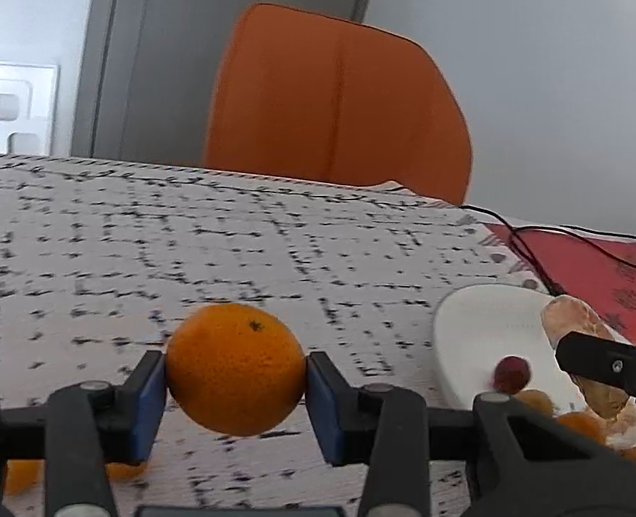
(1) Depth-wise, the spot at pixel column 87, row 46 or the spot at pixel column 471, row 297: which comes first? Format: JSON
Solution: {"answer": "spot at pixel column 471, row 297"}
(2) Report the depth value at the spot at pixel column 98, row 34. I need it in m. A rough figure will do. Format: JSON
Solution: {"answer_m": 1.4}
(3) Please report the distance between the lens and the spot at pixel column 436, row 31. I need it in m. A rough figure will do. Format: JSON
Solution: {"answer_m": 1.4}
